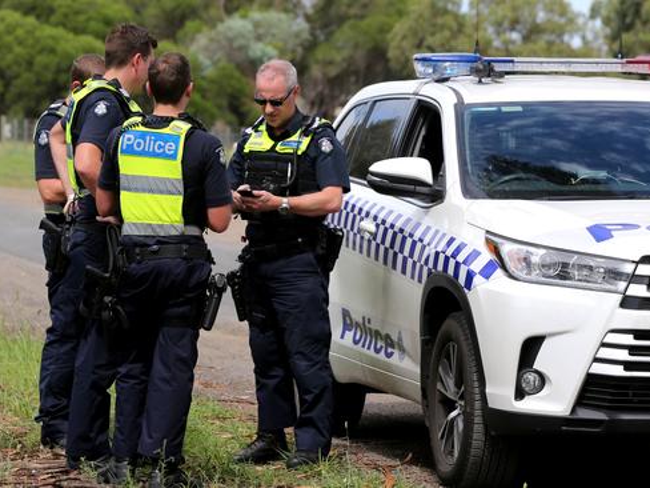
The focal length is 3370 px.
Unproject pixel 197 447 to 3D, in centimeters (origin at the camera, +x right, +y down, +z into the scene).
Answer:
(-55, 88, 1460)

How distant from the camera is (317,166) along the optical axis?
14345 mm

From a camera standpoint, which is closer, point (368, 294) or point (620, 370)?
point (620, 370)

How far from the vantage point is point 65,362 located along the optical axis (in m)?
15.4

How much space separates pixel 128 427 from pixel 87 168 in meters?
1.12

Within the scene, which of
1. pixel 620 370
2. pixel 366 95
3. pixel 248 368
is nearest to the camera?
pixel 620 370

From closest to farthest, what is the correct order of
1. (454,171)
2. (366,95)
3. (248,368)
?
1. (454,171)
2. (366,95)
3. (248,368)

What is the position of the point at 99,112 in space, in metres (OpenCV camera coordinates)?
(-0.92, -0.54, 13.82)

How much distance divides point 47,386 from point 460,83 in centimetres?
246

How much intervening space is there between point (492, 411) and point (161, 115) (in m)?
1.72

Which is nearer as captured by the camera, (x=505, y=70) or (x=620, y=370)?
(x=620, y=370)

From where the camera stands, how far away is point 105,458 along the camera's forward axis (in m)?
13.8

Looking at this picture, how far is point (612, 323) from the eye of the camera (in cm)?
1205

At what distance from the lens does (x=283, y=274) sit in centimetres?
1445

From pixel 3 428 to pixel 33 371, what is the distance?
3.27 meters

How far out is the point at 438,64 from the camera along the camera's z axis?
16.4m

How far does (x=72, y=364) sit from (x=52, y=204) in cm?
77

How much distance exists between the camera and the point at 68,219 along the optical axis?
14.7m

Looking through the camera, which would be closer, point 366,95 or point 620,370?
point 620,370

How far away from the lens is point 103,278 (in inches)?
517

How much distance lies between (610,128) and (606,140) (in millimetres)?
177

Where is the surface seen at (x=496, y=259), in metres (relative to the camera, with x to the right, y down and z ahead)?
(0.65, 0.06, 12.81)

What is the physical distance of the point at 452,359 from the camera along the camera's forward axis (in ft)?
44.8
